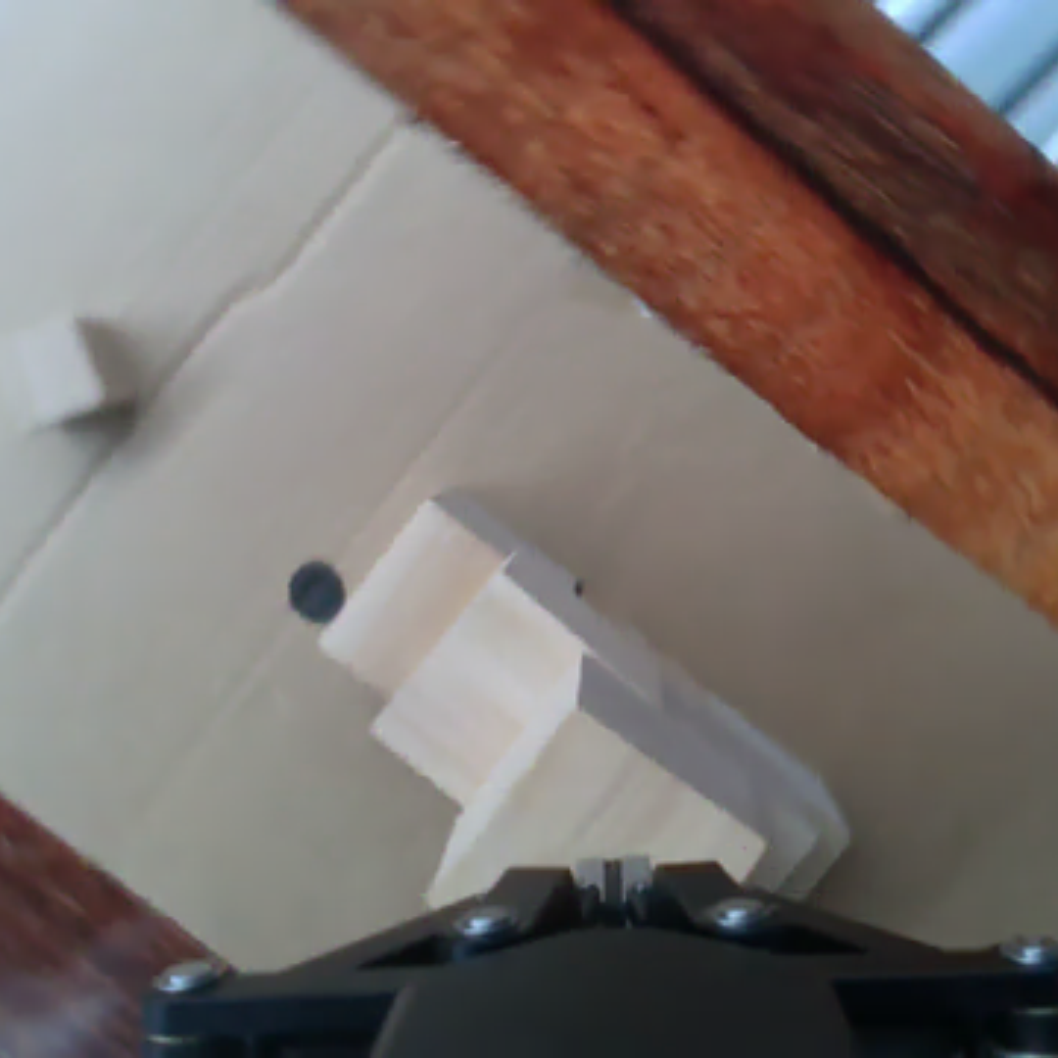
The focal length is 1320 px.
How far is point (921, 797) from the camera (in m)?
0.500
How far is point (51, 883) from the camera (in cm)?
50.5
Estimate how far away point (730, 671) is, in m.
0.492
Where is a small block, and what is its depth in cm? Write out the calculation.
Pixel: (63, 383)
Edge pixels: (6, 389), (101, 358)
Apparent span = √((101 − 6)² + (389 − 358)²) = 100 px
Actual span ≈ 3.4 cm
Distance from the camera = focal length × actual span / apparent span = 1320 × 3.4 / 100 = 44.9 cm
